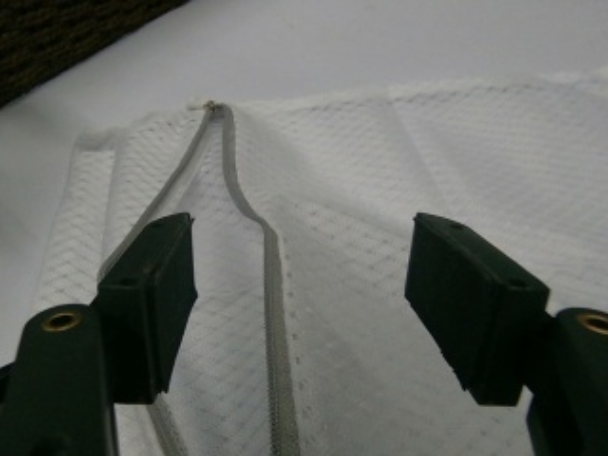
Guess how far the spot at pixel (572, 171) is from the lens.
21.8 cm
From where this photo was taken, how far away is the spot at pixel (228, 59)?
28.7 cm
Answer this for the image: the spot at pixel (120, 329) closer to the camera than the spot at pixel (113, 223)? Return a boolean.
true
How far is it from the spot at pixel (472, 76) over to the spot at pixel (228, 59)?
16.2 cm
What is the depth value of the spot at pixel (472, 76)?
27.3 cm
